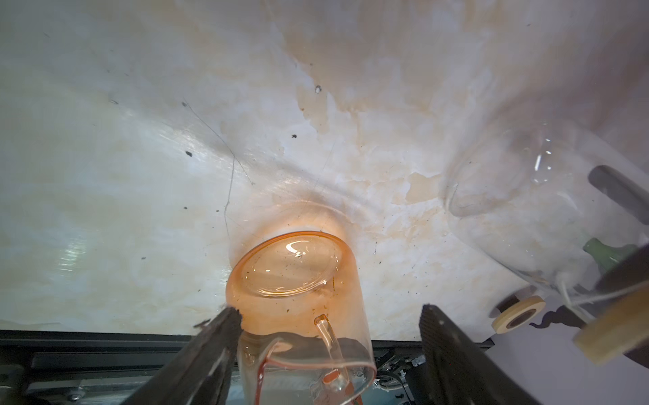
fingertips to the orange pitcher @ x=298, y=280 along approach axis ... 7.7 cm
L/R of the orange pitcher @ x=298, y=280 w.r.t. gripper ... Left
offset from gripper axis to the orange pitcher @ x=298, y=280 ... 2.3 cm to the left; 5.8 cm down
